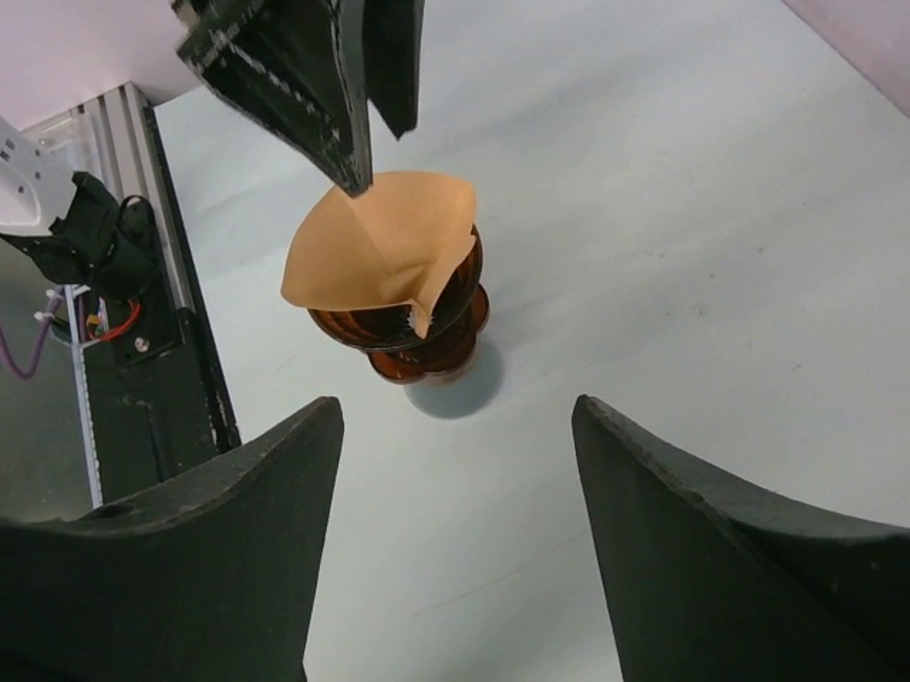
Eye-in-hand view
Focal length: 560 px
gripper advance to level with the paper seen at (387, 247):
5.9 inches
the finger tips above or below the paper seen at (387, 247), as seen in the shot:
below
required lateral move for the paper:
left
